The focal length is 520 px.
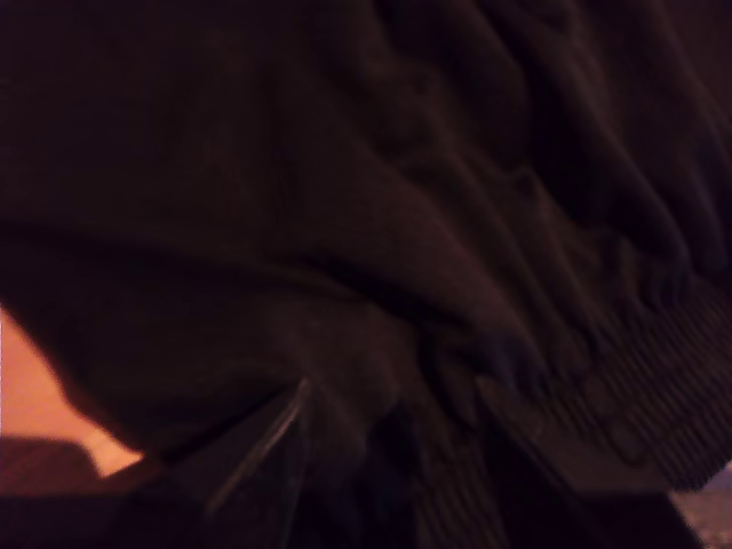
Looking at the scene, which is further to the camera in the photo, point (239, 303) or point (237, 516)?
point (239, 303)

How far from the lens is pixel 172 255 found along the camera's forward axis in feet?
0.555

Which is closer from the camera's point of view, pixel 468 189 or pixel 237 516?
pixel 237 516

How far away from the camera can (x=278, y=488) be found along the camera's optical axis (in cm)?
10.5

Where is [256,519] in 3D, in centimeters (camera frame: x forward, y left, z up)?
(9.4, 2.2, -4.2)

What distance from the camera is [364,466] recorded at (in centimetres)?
17.5

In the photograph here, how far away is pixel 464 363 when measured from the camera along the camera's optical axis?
0.629 ft

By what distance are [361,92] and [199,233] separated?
3.27 inches

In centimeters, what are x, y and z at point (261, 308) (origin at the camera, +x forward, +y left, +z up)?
(17.4, 4.0, -0.8)

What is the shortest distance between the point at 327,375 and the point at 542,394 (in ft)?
0.272

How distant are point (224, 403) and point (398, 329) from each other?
66mm

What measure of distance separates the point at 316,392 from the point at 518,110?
143mm

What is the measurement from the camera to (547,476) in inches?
3.40

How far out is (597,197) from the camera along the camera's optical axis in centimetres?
22.0

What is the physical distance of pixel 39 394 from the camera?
153 mm

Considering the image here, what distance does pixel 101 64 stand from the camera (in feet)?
0.578
